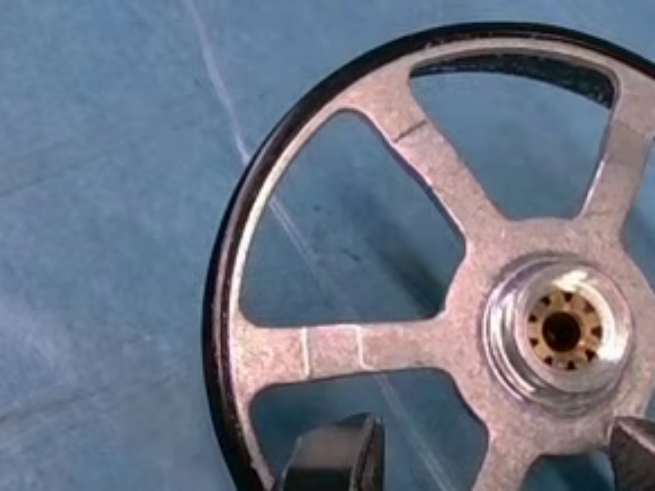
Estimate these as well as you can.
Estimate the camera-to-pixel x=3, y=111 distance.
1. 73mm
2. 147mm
2
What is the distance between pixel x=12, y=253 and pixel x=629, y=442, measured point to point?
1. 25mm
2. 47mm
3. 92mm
3
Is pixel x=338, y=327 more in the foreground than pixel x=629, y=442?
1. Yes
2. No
2
